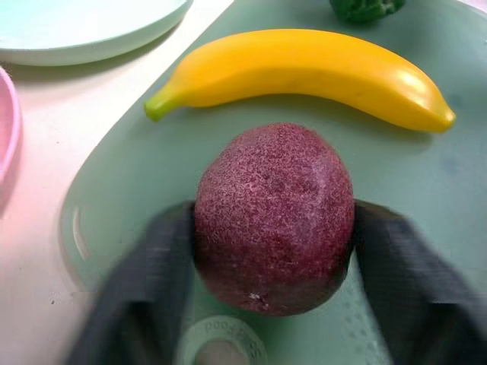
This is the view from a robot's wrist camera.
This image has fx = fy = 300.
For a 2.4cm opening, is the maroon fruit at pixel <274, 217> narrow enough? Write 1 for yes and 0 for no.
0
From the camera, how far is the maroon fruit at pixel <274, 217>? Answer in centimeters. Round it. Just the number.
8
